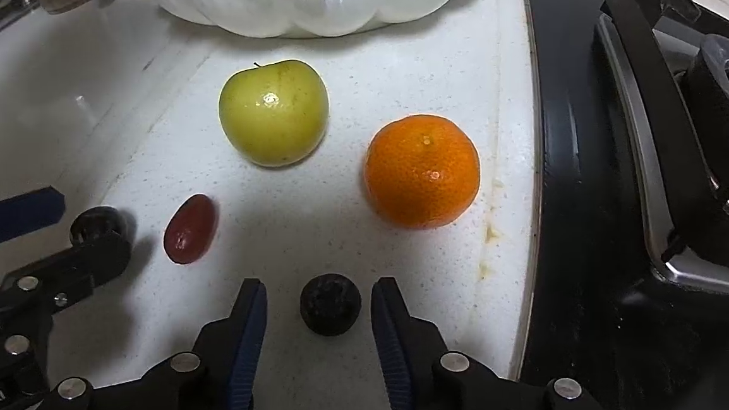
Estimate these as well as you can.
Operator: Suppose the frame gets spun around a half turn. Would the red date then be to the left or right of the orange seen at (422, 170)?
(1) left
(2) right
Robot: 2
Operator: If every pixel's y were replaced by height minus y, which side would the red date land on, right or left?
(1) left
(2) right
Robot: 1
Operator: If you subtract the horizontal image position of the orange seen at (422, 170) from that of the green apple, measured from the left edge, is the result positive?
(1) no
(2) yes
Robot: 1
